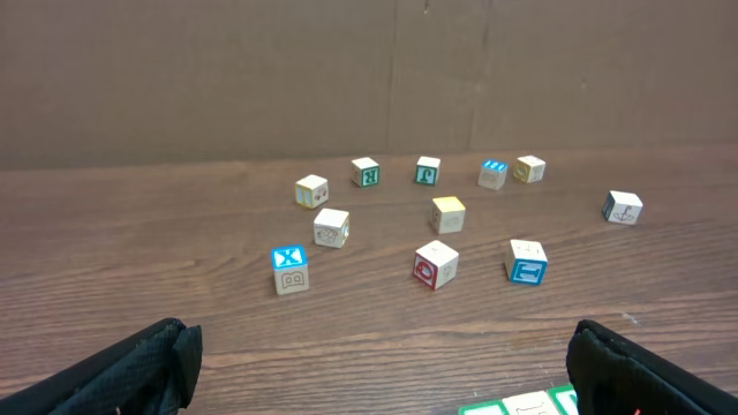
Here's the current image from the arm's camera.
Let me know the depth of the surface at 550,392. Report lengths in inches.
9.0 inches.
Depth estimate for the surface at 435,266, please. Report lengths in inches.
13.4 inches.
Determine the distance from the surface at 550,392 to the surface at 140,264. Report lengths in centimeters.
37.7 centimeters.
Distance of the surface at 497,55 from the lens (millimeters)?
586 millimeters.
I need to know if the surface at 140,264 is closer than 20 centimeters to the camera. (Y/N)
N.
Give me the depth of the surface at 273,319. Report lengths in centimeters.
31.5 centimeters.
